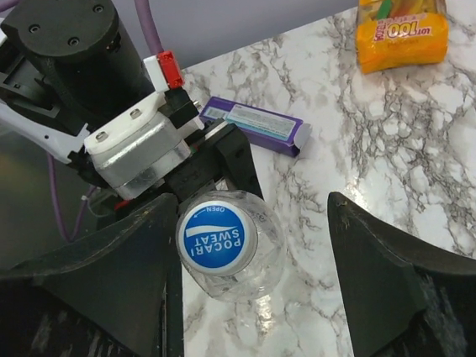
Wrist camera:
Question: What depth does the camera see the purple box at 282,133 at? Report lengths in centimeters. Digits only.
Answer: 51.0

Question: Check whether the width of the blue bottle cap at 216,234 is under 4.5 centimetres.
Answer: yes

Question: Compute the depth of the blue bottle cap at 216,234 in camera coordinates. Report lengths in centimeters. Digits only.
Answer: 12.9

